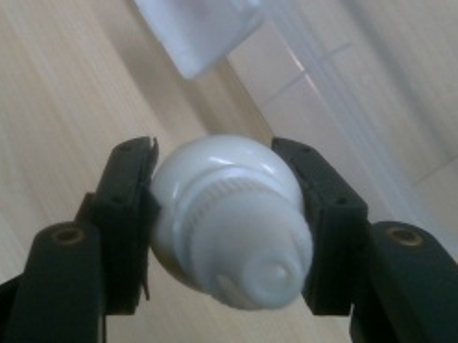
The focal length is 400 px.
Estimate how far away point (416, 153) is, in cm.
25.3
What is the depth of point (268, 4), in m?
0.15
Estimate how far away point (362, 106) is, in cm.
25.3
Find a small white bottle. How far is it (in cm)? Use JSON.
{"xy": [231, 240], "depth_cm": 6.8}
